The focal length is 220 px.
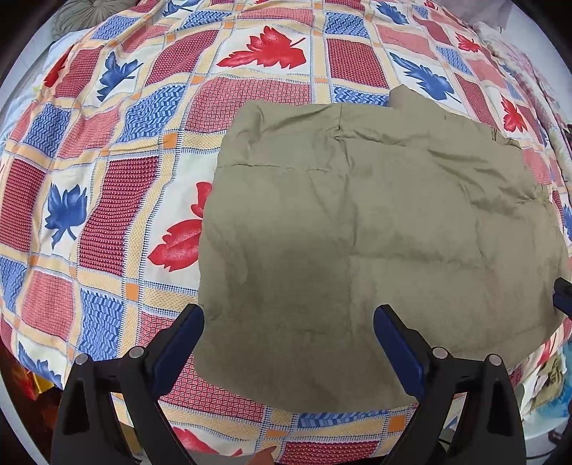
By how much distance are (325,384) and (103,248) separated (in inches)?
10.38

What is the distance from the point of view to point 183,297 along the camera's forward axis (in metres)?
0.189

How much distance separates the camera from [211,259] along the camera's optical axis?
14.6cm

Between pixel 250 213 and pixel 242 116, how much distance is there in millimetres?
108

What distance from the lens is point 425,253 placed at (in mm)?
135

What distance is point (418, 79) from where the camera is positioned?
0.255 m

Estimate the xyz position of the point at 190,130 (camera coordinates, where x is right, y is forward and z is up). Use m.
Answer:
(-0.110, 0.207, 0.129)

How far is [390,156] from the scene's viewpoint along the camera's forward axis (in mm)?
161

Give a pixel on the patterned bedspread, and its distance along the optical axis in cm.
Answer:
(117, 178), 21.0 cm

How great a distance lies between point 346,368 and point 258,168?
15.9cm

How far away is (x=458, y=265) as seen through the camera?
133 millimetres

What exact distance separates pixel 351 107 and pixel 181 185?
0.190 m

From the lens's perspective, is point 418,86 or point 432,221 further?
point 418,86

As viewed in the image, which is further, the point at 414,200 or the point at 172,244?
the point at 172,244

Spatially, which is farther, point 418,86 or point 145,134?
point 418,86

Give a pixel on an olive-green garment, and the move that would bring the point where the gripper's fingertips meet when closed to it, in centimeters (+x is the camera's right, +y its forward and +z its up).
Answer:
(375,228), offset (5.9, 1.0, 4.6)

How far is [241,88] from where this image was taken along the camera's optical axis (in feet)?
0.733

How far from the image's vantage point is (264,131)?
0.179m

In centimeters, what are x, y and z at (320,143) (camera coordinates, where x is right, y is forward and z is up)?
(2.7, 17.3, 8.6)
